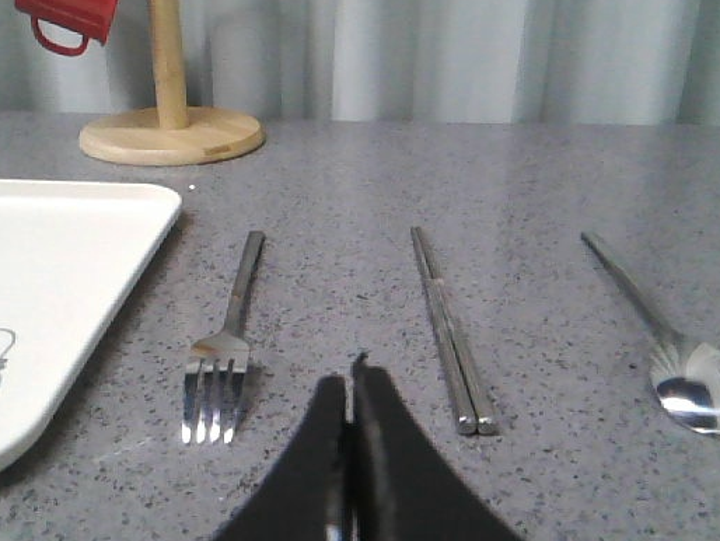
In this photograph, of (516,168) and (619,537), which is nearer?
(619,537)

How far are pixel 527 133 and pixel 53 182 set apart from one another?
40.4 cm

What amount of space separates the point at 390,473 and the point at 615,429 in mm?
204

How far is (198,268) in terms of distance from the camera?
36.8cm

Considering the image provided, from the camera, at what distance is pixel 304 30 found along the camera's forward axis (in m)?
0.63

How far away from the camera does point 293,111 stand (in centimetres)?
66.8

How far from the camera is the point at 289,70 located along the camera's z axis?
0.65 meters

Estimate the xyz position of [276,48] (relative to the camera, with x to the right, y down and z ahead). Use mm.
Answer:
(-78, -209, 639)

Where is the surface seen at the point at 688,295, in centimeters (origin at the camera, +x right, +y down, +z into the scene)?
(16.7, 1.2, 35.9)

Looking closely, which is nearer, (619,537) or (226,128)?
(619,537)

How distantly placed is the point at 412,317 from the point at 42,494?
172 millimetres

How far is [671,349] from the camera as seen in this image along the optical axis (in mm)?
311

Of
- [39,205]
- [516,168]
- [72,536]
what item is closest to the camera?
[72,536]

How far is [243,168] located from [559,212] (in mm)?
233

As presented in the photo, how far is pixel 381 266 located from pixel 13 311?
0.18m

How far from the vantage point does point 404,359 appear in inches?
11.75

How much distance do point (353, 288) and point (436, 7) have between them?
1.219 ft

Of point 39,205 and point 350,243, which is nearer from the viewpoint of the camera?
point 350,243

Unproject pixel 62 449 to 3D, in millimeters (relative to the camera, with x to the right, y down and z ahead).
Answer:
(-103, 62, 242)

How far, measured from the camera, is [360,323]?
0.32 meters

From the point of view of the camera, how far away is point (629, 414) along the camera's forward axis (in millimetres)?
270

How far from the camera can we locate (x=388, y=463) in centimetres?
8.5

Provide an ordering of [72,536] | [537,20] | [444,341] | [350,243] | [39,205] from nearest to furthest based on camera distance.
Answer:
1. [72,536]
2. [444,341]
3. [350,243]
4. [39,205]
5. [537,20]
